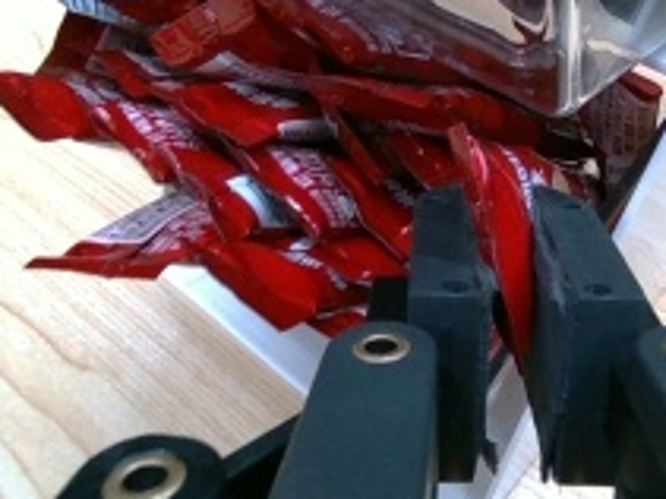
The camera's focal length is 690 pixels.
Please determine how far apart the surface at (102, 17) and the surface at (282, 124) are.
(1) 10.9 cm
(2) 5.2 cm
2

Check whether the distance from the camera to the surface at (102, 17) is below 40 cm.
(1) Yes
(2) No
1

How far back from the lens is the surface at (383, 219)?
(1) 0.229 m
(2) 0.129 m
2

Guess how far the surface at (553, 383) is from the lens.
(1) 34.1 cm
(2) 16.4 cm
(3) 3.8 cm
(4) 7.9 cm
4

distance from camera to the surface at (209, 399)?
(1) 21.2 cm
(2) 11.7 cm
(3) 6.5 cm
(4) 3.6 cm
1

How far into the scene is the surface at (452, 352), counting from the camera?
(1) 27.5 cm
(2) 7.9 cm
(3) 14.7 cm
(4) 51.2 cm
2

